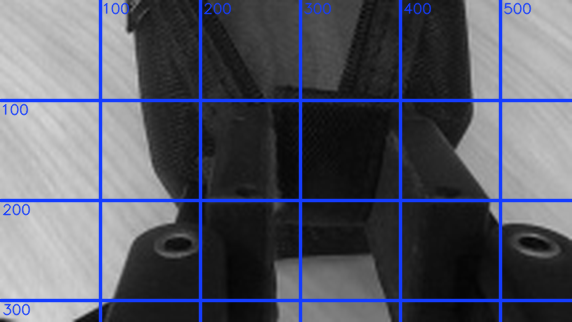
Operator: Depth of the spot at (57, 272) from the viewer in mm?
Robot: 168 mm
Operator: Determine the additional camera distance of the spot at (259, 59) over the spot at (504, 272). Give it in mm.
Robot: 128 mm
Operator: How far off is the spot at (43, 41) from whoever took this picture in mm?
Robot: 214 mm
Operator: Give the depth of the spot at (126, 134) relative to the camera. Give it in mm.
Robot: 191 mm
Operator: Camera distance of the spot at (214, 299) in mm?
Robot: 64 mm
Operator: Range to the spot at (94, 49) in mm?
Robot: 210 mm
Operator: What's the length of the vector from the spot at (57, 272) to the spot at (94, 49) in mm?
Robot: 85 mm
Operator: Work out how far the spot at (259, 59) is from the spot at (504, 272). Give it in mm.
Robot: 141 mm
